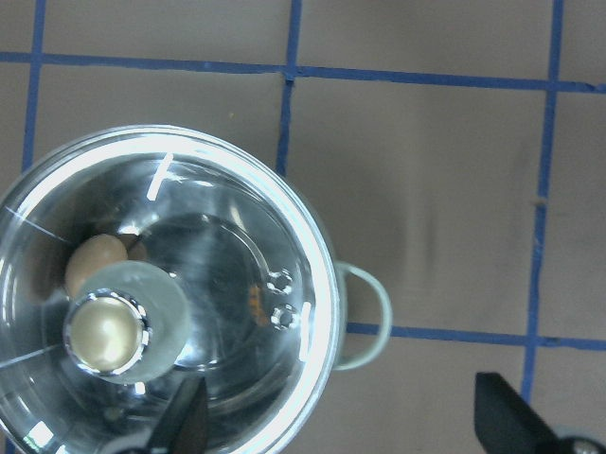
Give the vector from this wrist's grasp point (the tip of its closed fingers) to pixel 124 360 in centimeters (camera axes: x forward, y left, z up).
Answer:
(6.3, 10.3, -1.0)

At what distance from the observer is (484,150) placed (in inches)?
15.91

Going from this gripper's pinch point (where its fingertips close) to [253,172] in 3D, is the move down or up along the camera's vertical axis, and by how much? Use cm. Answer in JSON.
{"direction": "up", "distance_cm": 9.2}

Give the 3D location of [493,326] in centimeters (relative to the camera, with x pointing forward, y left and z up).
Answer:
(40.5, -17.3, -9.2)

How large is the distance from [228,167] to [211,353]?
17.3 cm

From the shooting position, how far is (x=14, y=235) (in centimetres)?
28.7

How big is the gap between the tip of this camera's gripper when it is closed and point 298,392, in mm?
139

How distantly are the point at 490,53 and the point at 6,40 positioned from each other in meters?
0.459

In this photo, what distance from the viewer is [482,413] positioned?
140mm

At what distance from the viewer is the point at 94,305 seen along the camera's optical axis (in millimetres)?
224

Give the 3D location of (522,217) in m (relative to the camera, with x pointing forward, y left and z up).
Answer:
(0.403, -0.199, 0.009)

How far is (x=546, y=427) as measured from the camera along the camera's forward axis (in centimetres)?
11.2

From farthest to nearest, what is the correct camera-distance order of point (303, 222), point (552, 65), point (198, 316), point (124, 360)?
point (552, 65), point (198, 316), point (303, 222), point (124, 360)

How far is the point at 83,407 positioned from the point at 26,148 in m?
0.256

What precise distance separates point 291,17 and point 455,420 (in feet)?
1.328

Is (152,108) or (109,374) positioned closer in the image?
(109,374)

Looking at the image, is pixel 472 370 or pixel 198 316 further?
pixel 472 370

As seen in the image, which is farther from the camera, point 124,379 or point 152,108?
point 152,108

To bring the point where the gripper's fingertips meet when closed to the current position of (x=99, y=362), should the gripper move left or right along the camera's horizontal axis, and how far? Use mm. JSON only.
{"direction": "left", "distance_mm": 116}

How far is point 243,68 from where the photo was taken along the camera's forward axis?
41.3 centimetres

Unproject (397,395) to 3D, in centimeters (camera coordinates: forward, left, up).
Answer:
(40.8, -8.5, -15.7)

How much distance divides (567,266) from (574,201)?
0.059 metres

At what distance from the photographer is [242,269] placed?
373 mm

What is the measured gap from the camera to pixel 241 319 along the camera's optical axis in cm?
37.4

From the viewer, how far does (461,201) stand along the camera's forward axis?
1.329ft

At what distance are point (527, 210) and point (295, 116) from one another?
23.0 cm

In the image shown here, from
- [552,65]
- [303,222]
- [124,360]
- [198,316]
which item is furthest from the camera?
[552,65]
